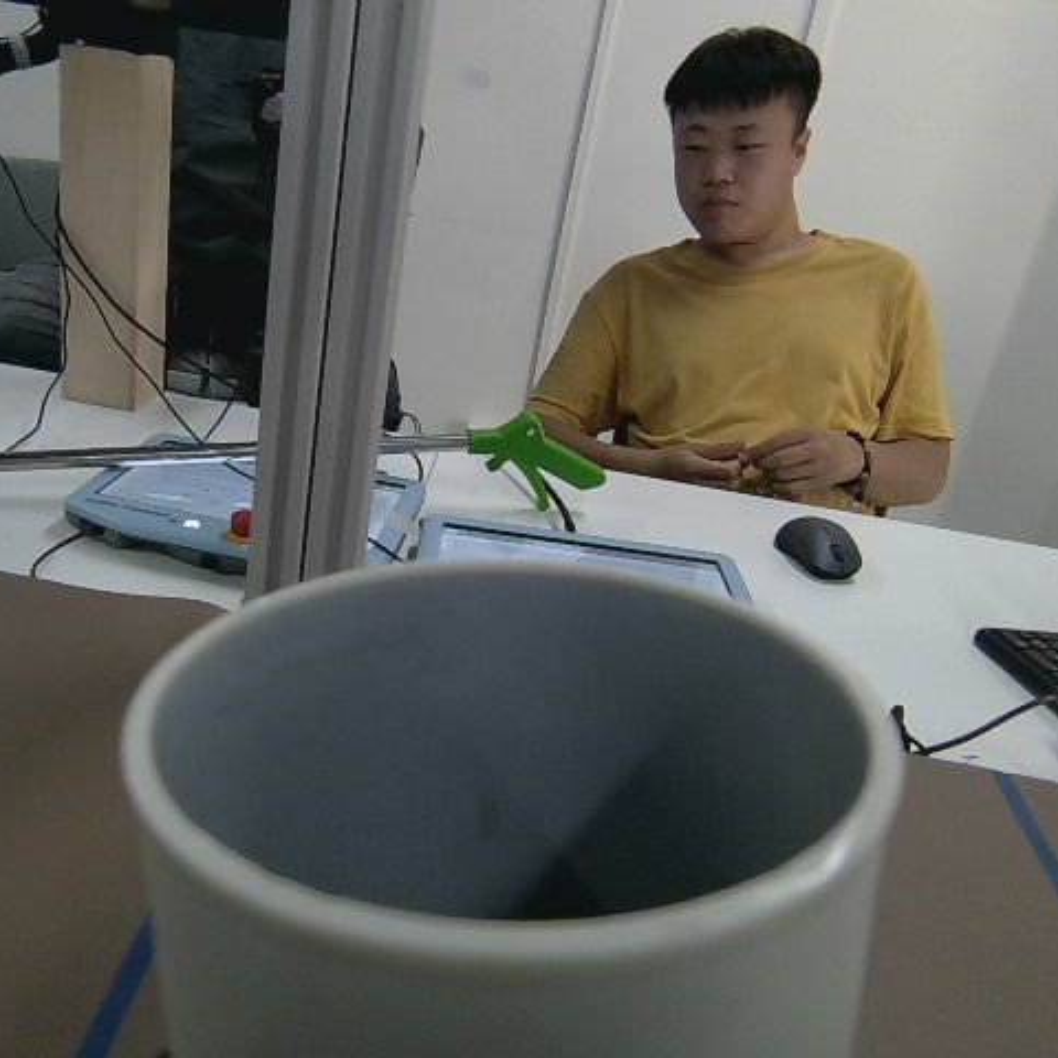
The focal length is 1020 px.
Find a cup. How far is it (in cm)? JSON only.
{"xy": [479, 810], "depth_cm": 15.5}
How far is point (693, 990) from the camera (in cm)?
9.1
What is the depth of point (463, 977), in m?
0.088
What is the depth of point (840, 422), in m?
1.412
